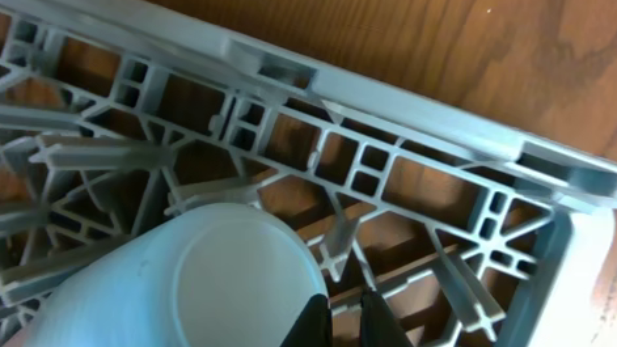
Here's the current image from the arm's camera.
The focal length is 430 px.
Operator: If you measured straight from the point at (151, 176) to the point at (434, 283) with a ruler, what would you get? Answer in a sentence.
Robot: From the point at (151, 176) to the point at (434, 283) it is 162 millimeters.
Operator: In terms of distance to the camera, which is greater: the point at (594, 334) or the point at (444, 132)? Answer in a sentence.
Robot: From the camera's viewpoint, the farther of the point at (594, 334) and the point at (444, 132) is the point at (594, 334).
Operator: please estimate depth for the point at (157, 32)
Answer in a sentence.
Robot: The range from the camera to the point at (157, 32) is 141 millimeters.
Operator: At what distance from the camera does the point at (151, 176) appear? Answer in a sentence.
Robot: The point at (151, 176) lies at roughly 231 millimeters from the camera.
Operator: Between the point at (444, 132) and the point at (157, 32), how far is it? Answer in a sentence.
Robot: From the point at (157, 32) to the point at (444, 132) it is 97 millimeters.
